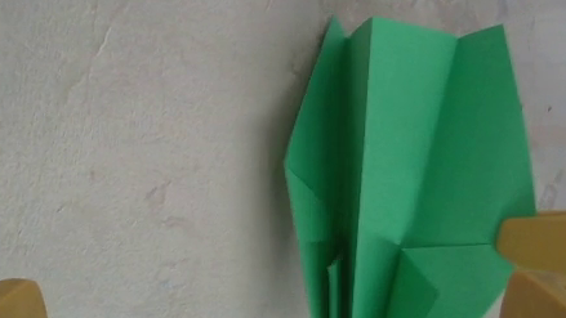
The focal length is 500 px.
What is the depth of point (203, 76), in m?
0.205
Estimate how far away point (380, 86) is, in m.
0.210
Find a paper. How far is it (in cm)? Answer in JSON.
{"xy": [408, 161], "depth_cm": 21.9}
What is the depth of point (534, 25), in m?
0.503
